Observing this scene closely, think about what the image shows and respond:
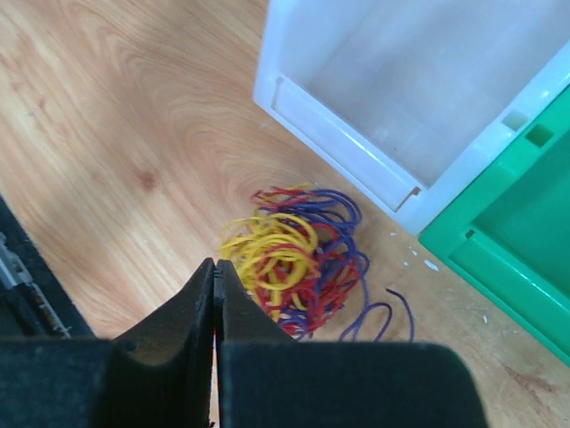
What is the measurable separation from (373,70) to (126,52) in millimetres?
188

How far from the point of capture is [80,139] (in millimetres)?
321

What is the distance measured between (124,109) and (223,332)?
0.273 metres

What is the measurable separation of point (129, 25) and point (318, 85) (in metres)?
0.163

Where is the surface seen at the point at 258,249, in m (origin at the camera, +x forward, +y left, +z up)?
(0.224, 0.015, -0.019)

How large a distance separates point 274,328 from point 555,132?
136 millimetres

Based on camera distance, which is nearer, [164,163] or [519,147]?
[519,147]

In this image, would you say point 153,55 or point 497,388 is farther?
point 153,55

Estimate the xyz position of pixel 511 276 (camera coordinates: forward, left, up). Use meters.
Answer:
(0.195, -0.098, -0.028)

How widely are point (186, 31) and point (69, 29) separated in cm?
11.6

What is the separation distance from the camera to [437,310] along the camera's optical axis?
0.243 meters

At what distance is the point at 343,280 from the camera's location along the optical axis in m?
0.243

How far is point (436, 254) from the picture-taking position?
0.700ft

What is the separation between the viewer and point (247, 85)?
282 mm

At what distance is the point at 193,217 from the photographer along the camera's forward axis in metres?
0.288

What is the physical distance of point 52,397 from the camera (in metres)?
0.029

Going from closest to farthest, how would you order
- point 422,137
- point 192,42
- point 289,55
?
point 289,55
point 422,137
point 192,42

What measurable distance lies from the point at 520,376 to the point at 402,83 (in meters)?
0.171

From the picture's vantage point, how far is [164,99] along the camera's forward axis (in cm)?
30.0

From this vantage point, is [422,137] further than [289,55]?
Yes

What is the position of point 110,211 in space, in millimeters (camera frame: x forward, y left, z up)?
(309, 135, 2)

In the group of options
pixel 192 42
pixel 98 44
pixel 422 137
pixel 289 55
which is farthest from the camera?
pixel 98 44

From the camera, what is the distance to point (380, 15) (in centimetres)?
25.8
